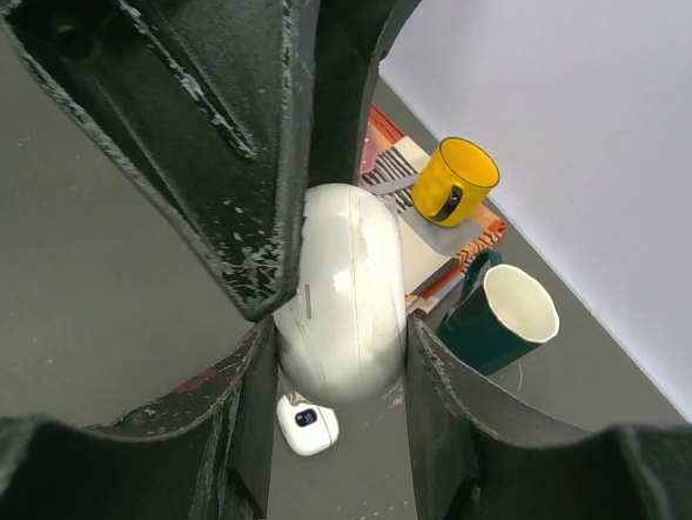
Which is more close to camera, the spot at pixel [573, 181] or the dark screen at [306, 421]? It's the dark screen at [306, 421].
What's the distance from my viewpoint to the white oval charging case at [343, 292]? 12.6 centimetres from the camera.
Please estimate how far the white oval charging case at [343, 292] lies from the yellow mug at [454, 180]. That's roughly 45.5 centimetres.
